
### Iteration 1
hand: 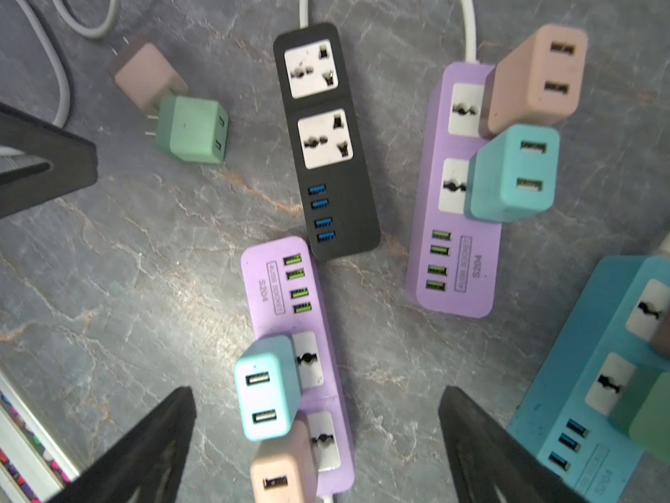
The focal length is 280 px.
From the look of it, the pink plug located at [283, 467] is 14.7cm from the camera.
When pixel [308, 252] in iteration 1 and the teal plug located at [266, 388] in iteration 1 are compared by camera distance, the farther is pixel [308, 252] in iteration 1.
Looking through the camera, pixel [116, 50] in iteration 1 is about 23.6cm away.

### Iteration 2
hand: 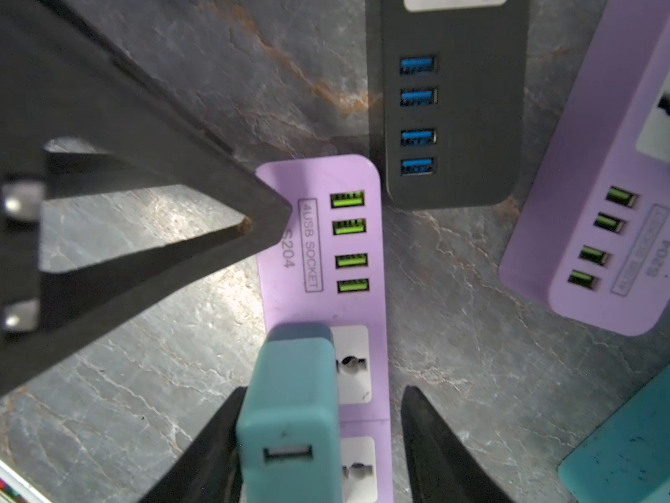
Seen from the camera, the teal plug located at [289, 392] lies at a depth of 7.7cm.
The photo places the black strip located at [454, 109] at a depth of 9.8cm.
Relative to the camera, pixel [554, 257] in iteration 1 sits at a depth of 22.1cm.
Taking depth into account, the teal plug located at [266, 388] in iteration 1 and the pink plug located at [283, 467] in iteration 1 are 3.8cm apart.
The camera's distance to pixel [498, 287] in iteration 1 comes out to 22.1cm.
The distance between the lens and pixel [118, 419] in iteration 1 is 22.3cm.
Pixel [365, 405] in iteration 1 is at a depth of 21.9cm.
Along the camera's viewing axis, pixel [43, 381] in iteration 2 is 14.9cm out.
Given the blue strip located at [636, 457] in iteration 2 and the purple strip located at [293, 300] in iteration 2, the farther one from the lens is the blue strip.
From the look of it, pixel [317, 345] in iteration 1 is 19.1cm from the camera.
